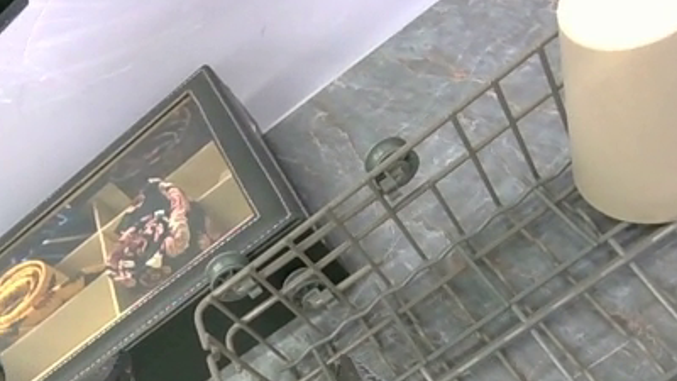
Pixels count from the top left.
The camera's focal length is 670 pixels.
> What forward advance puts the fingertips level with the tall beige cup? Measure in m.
Around 0.167 m forward.
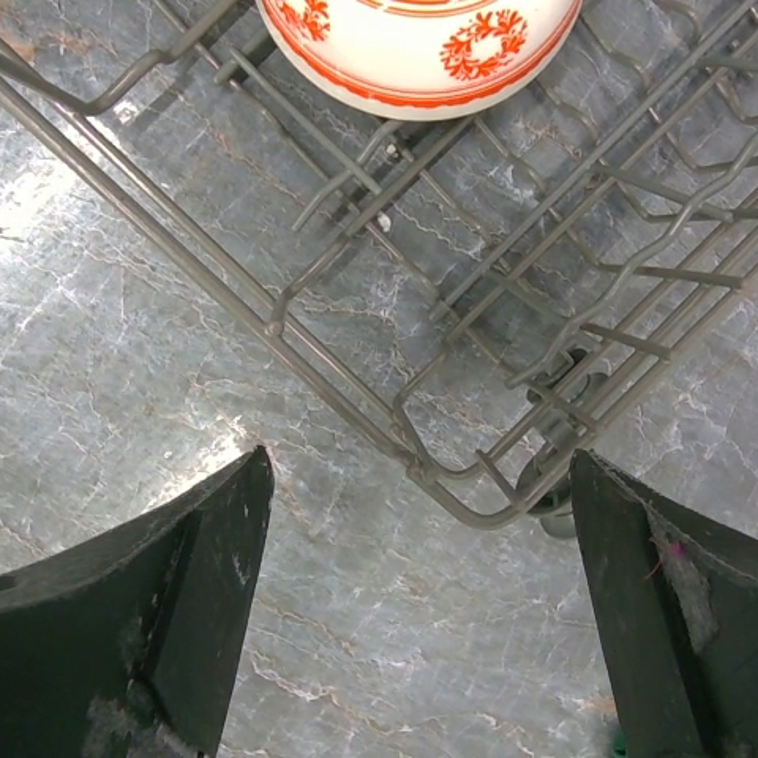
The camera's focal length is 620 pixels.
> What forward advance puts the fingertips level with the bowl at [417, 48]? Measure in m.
Around 0.107 m forward.
